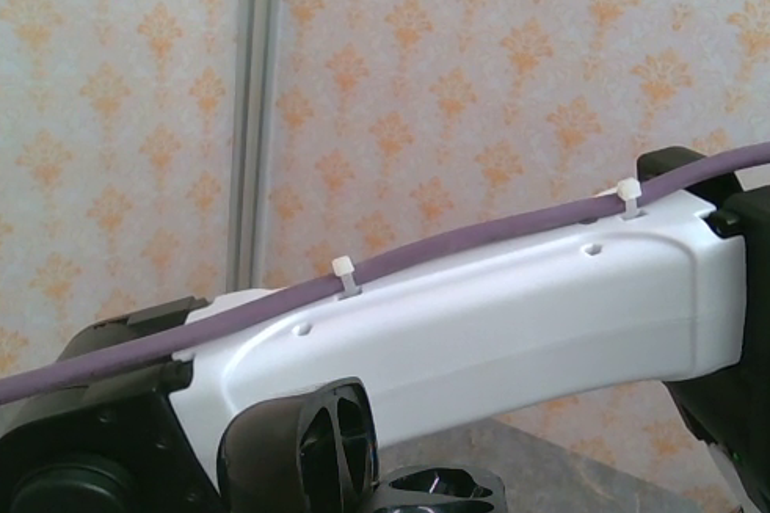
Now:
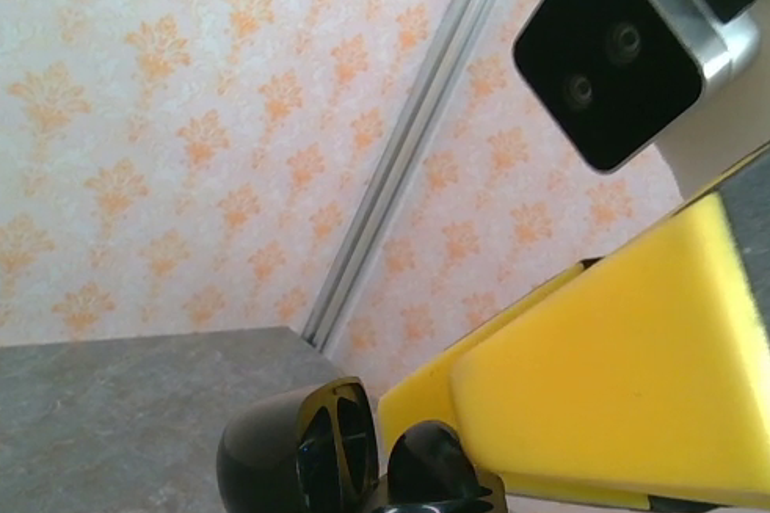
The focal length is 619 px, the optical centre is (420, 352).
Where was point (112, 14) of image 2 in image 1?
out of view
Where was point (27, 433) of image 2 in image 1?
out of view
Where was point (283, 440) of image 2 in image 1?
on the gripper
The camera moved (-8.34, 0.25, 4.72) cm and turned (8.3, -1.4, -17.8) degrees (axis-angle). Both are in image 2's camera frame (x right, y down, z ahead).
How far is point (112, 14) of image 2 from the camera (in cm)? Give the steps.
In image 1: out of view, so can't triangulate
Depth by eye ≈ 46.9 cm
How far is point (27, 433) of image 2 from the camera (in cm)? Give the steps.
In image 1: out of view, so can't triangulate
Depth by eye ≈ 46.9 cm
